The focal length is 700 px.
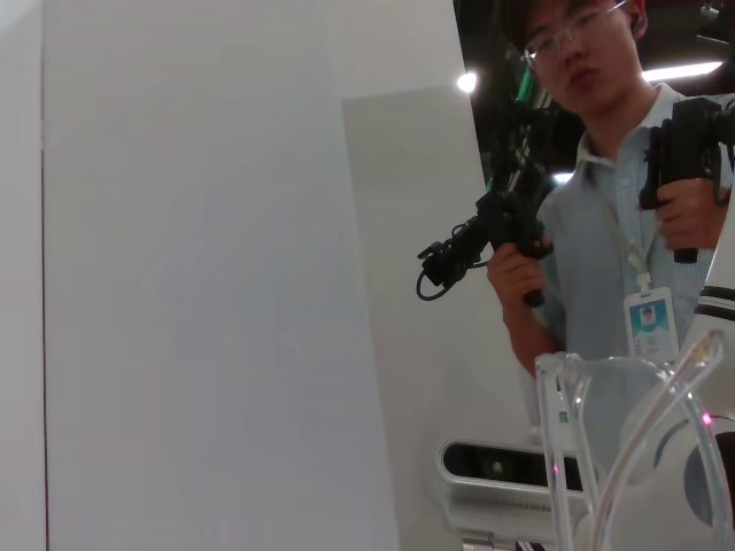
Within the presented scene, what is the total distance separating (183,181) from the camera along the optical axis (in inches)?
32.32

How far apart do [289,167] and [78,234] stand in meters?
0.252

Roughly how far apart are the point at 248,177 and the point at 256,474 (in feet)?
1.113

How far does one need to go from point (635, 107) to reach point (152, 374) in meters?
0.707

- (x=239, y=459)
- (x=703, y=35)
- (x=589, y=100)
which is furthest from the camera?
(x=703, y=35)

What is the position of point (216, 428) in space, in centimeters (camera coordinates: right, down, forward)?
(-15.4, 16.2, 75.7)

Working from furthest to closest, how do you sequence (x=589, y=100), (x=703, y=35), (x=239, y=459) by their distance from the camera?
(x=703, y=35) > (x=589, y=100) > (x=239, y=459)

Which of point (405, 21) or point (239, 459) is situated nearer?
point (239, 459)

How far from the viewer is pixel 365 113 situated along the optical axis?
5.615 feet

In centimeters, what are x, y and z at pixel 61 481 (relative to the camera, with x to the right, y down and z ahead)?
(-31.0, 21.2, 73.5)

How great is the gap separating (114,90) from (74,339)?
0.302m

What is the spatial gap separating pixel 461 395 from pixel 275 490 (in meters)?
0.850

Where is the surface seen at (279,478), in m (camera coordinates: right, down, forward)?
(-0.085, 0.213, 0.748)

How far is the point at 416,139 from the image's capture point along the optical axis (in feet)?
5.497

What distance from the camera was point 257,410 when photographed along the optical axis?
763mm

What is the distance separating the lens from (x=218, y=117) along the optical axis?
84.4cm

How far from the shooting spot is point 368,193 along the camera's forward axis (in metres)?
1.658

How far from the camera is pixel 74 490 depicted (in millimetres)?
733

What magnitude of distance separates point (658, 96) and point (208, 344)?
0.672m

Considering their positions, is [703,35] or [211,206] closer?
[211,206]

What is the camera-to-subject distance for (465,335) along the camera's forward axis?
156.7cm

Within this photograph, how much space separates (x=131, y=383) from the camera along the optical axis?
763 millimetres

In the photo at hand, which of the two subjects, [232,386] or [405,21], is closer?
[232,386]
